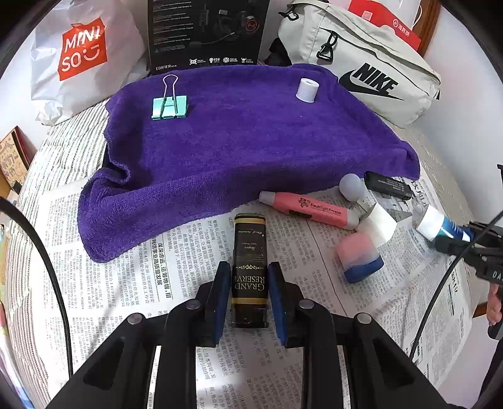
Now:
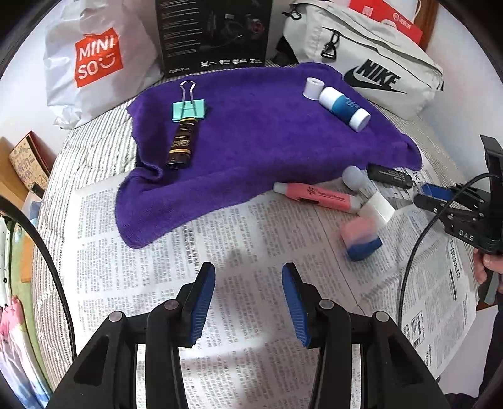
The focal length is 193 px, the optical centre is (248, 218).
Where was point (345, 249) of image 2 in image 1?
[342, 270]
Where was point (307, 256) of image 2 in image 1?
[298, 279]
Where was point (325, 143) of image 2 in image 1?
[319, 147]
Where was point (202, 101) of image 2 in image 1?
[184, 97]
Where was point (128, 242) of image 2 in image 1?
[92, 255]
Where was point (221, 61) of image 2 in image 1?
[210, 59]
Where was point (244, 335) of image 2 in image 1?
[223, 371]
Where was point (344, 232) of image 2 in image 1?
[340, 250]
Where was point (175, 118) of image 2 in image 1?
[154, 115]
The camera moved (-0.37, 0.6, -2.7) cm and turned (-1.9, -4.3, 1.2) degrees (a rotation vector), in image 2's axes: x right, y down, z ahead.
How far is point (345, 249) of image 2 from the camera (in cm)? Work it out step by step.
Same point in image 1: (342, 270)
Lens distortion: too large to triangulate
Estimated depth ≈ 15.8 cm
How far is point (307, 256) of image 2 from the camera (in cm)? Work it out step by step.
Same point in image 1: (298, 279)
Lens distortion: small
With the camera's turn undone = (298, 279) rotated by (1.9, 4.3, -1.2) degrees = (314, 272)
Parallax in y = 272 − 256 = 16 px
Pixels from centre = 272 − 218 = 54 px
Depth = (focal length × move down − pixels from centre × move ahead) ÷ parallax = (193 × 0.6 − 54 × (-2.7)) ÷ 16 = (115.8 − (-145.8)) ÷ 16 = 261.6 ÷ 16 = 16.4 cm
